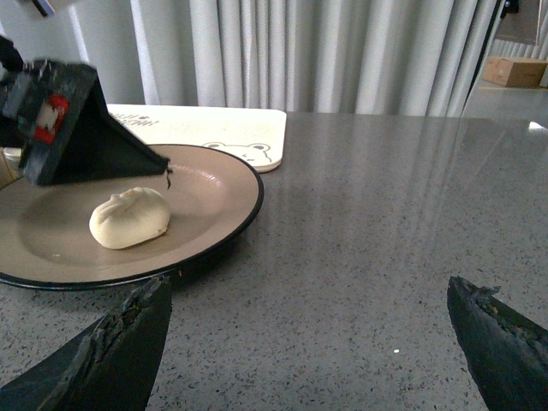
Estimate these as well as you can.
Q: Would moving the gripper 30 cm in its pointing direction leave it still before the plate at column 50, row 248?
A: No
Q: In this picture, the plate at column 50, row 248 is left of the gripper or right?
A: left
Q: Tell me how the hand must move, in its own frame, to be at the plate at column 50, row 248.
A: 18.0 cm left, 8.6 cm down, 13.2 cm forward
